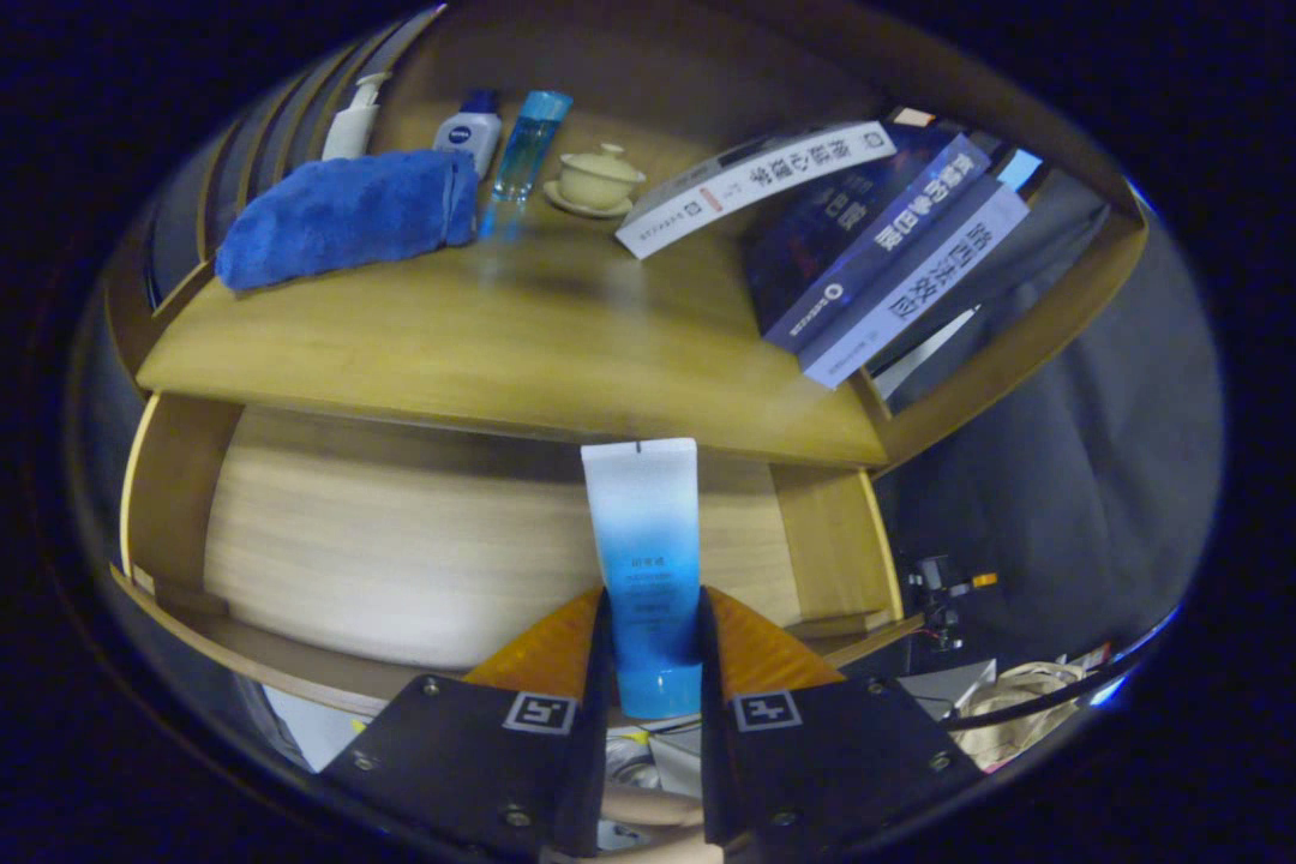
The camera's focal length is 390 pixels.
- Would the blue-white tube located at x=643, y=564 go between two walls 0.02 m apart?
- No.
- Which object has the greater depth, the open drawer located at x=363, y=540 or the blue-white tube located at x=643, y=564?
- The open drawer.
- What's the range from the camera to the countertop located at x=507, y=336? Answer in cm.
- About 19.6 cm.
